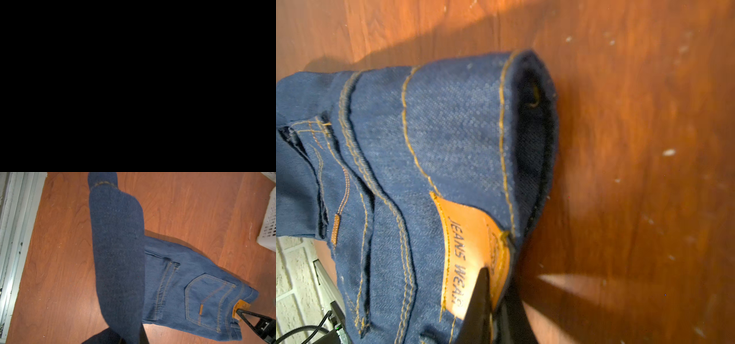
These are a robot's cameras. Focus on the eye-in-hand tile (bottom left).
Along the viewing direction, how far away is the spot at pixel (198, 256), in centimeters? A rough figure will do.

31 cm

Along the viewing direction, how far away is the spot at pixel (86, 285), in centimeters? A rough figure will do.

26 cm

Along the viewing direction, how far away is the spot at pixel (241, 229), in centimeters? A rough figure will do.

39 cm

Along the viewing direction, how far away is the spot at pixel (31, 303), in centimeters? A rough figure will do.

23 cm

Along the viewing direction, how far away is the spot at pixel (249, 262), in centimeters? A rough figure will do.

41 cm

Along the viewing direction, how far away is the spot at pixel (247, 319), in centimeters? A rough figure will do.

37 cm

